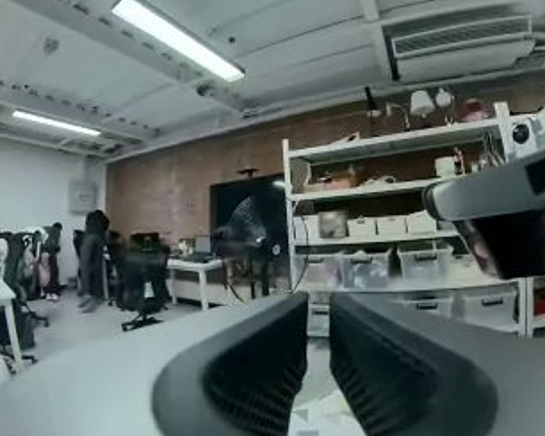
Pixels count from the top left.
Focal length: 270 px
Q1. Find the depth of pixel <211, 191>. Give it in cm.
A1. 338.0

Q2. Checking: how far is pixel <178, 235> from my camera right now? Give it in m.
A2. 4.177

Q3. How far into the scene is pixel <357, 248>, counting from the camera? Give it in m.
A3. 2.545

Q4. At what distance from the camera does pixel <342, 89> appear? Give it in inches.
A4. 110.7

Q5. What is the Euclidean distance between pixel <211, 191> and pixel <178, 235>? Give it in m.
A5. 1.210

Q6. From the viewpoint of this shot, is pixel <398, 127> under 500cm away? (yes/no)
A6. Yes

